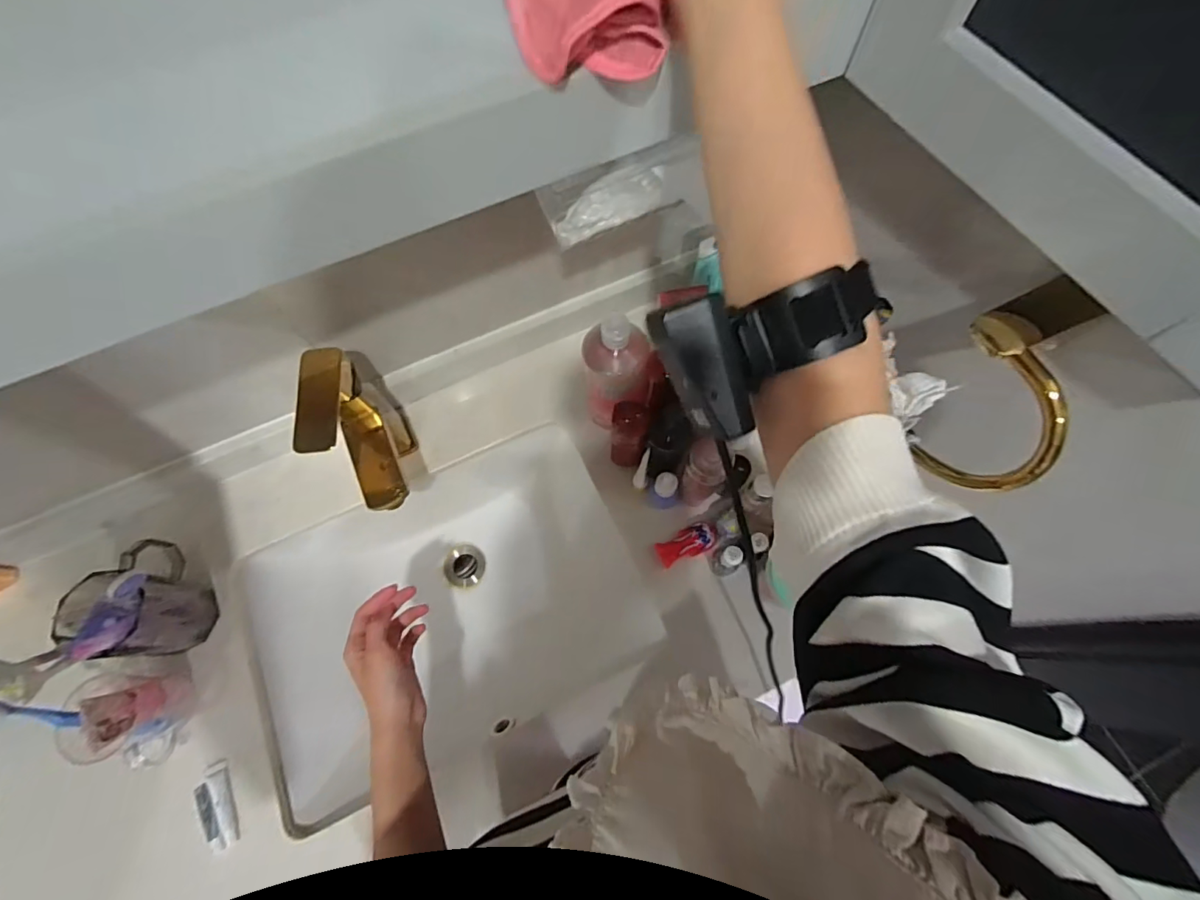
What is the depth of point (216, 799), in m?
0.494
